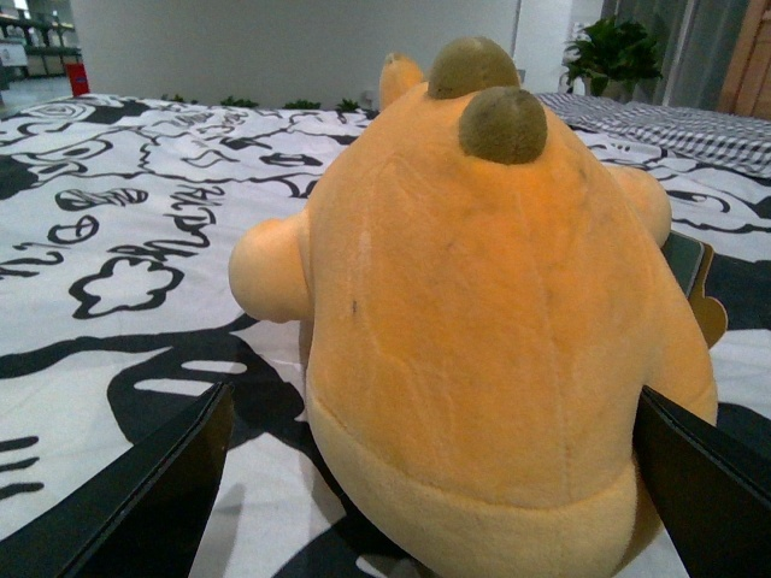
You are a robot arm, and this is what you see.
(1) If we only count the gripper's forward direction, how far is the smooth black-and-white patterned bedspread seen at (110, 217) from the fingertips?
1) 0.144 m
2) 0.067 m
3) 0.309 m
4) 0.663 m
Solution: 3
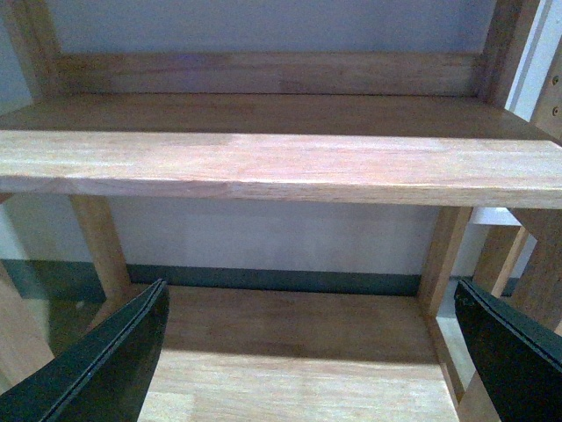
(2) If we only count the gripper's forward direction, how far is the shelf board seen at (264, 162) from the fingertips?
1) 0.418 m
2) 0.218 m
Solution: 2
